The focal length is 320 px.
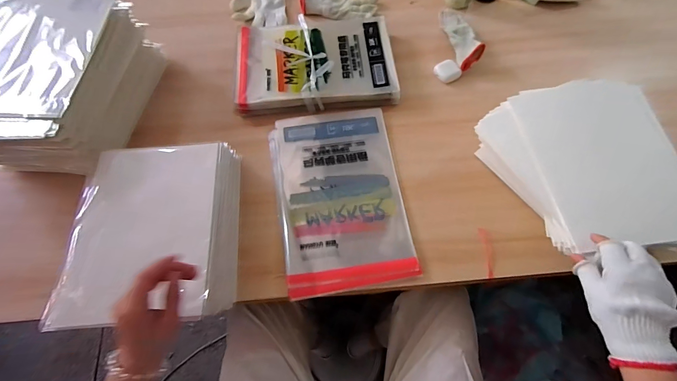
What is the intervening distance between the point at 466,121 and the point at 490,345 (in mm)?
572

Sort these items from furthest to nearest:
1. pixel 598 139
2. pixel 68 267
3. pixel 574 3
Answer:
pixel 574 3, pixel 598 139, pixel 68 267

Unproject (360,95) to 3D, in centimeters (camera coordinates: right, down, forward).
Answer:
(4.5, -19.2, 64.9)

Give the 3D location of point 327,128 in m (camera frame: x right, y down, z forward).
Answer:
(-0.022, -0.125, 0.642)

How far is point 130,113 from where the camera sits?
2.082 ft

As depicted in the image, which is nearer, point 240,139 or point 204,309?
point 204,309

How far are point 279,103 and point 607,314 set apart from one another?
596 mm

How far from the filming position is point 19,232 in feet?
1.93

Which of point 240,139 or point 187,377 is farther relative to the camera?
point 187,377

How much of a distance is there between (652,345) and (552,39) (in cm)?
71.4

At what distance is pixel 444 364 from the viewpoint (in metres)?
0.54

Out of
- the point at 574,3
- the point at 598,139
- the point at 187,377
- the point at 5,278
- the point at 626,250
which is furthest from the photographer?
the point at 187,377

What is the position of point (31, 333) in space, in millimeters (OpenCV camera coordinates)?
(-1187, 554, 1244)

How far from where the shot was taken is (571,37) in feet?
2.54

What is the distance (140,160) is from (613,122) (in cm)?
74.9

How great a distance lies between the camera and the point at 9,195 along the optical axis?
0.65m

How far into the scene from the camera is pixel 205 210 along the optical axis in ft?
1.58

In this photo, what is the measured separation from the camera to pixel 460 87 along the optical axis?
2.221 feet

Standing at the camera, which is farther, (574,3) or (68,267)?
(574,3)

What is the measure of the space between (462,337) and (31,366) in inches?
63.25

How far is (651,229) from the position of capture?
444 mm

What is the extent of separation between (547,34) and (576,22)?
3.06 inches

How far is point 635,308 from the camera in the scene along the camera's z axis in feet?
1.12
